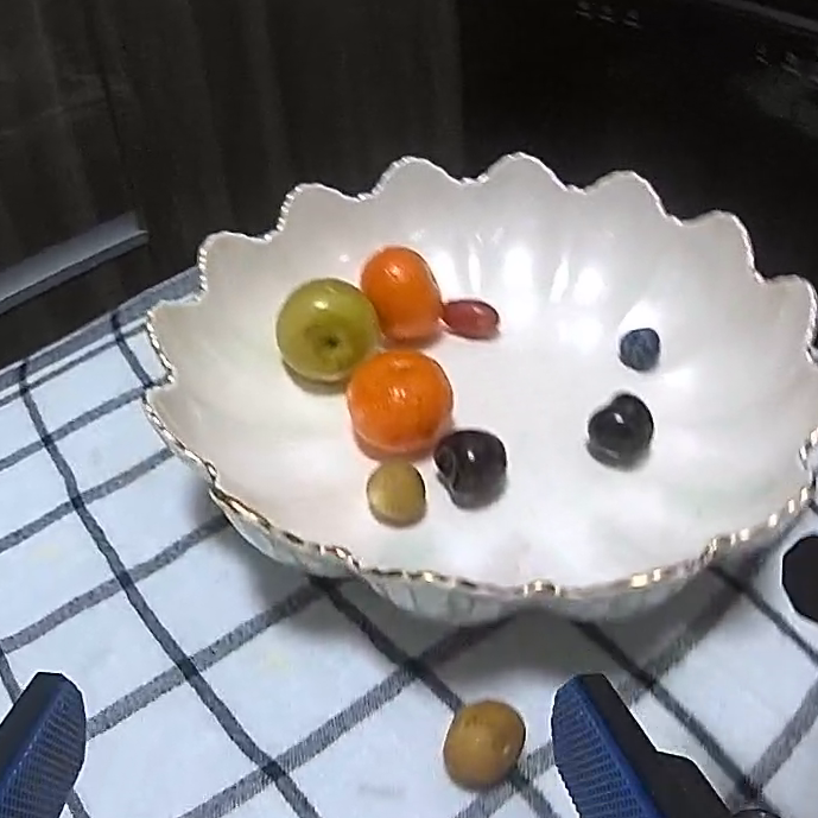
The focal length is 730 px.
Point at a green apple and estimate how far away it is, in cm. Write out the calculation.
Pixel: (329, 327)
Opposite edges: (287, 368), (362, 293)
Span in the image = sqrt((362 - 287)^2 + (368 - 293)^2) = 106 px
Real span ≈ 4.8 cm
Depth = focal length * real span / span in the image = 730 * 4.8 / 106 = 33.1 cm
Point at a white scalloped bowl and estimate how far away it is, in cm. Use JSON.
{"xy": [574, 268], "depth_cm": 35.8}
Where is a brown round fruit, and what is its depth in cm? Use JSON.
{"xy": [488, 734], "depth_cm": 20.1}
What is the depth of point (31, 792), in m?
0.09
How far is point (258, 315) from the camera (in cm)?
34.3
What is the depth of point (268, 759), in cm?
22.6
